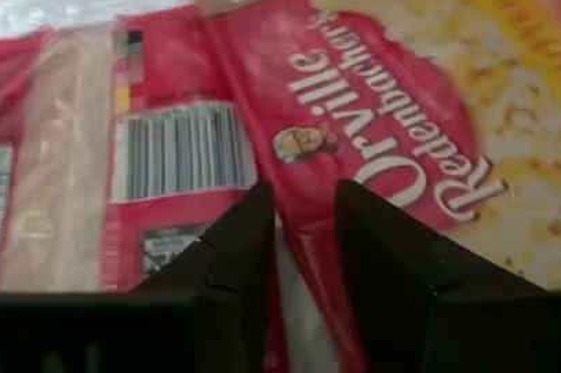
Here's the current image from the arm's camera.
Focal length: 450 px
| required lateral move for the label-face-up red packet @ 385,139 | Right. |
